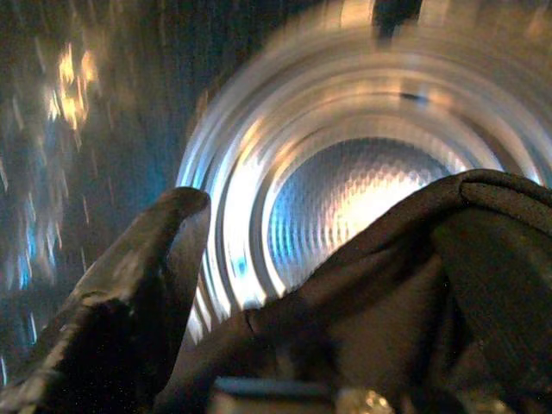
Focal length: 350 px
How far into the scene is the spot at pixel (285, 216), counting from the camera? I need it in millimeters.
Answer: 527mm
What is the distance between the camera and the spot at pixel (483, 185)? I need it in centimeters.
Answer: 8.7cm
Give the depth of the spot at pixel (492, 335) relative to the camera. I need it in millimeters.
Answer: 72mm
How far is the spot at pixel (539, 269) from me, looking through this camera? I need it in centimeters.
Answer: 6.2cm
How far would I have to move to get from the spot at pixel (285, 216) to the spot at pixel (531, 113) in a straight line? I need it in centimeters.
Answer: 33.4cm
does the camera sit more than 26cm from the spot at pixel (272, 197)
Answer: yes
